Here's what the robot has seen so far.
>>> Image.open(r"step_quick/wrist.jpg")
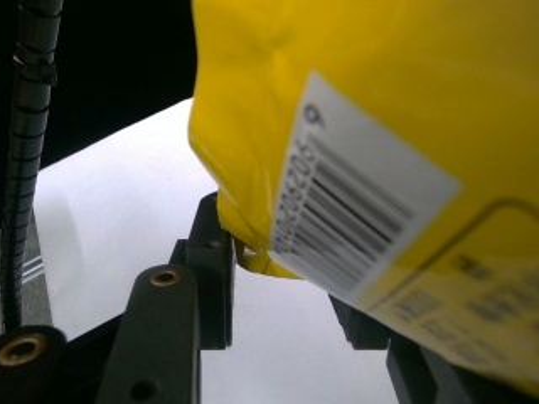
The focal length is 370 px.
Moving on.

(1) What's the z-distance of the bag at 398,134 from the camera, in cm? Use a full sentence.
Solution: The bag at 398,134 has a depth from the camera of 4.5cm.
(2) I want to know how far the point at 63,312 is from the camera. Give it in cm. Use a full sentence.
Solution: From the viewpoint of this photo, the point at 63,312 is 25.0cm away.
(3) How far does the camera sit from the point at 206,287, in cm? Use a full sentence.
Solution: In this image, the depth of the point at 206,287 is roughly 8.2cm.
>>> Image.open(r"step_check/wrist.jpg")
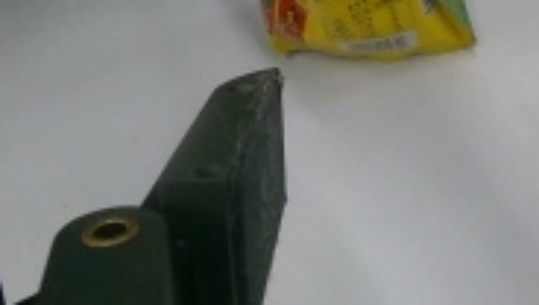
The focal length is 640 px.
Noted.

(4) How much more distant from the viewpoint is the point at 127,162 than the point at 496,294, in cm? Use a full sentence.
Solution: The range offset of the point at 127,162 beyond the point at 496,294 is 8.5cm.
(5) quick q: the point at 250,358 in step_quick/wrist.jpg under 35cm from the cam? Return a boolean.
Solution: True
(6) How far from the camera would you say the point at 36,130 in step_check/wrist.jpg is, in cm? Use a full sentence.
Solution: The image puts the point at 36,130 in step_check/wrist.jpg at a depth of 33.3cm.
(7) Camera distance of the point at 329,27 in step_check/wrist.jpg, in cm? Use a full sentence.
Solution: The depth of the point at 329,27 in step_check/wrist.jpg is 25.5cm.
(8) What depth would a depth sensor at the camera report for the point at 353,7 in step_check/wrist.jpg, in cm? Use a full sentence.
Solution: From the lens, the point at 353,7 in step_check/wrist.jpg is about 24.5cm away.
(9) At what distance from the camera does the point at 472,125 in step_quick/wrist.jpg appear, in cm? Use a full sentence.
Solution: The camera is separated from the point at 472,125 in step_quick/wrist.jpg by 4.0cm.
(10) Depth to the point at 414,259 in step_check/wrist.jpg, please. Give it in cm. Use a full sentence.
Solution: Measured from the camera, the point at 414,259 in step_check/wrist.jpg is 23.6cm away.
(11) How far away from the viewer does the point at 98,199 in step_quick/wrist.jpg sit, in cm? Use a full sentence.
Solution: The camera sees the point at 98,199 in step_quick/wrist.jpg at a depth of 31.9cm.
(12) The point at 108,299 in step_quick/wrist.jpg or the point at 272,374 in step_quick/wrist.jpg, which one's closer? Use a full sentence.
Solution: Of the point at 108,299 in step_quick/wrist.jpg and the point at 272,374 in step_quick/wrist.jpg, the one nearer the lens is the point at 272,374 in step_quick/wrist.jpg.
